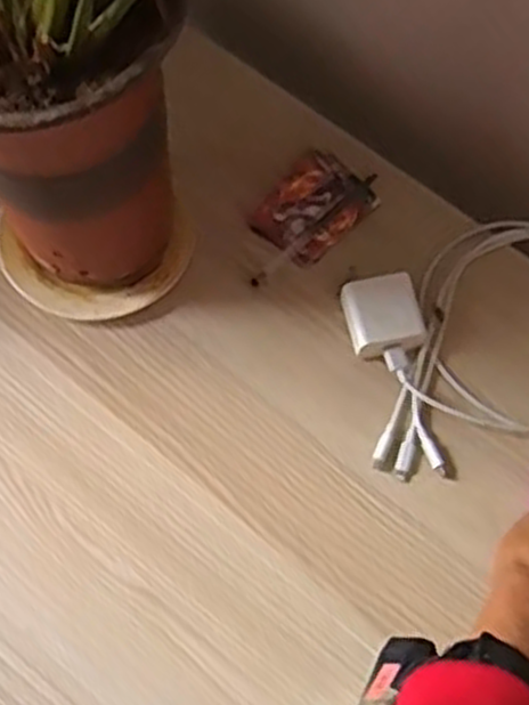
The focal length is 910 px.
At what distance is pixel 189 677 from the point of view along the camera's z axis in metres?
0.58

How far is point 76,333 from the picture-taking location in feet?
2.17

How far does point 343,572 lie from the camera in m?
0.61

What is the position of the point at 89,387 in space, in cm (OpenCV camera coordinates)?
(-12.7, 2.6, 65.3)

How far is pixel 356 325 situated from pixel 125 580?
0.24 metres

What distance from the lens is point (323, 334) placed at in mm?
678

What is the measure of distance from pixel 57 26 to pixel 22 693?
0.40 metres

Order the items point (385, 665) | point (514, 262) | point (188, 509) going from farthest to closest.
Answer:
point (514, 262) > point (188, 509) > point (385, 665)

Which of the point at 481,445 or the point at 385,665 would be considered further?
the point at 481,445

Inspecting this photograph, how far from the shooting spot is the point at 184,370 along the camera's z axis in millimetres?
666

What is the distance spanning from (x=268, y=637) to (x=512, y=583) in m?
0.18

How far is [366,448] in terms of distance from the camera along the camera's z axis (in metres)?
0.64

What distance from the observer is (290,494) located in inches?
24.92

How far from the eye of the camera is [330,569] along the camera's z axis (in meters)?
0.61

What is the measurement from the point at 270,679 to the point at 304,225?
0.33m

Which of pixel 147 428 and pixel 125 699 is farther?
pixel 147 428

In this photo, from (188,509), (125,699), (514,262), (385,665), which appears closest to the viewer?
(385,665)

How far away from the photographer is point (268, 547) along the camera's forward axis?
618 mm

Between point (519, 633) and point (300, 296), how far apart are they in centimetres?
31.2

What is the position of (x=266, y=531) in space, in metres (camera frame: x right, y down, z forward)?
(0.001, 0.123, 0.623)

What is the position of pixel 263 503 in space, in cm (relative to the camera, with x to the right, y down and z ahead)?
(-0.1, 10.6, 63.1)

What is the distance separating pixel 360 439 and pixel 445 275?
0.472 feet
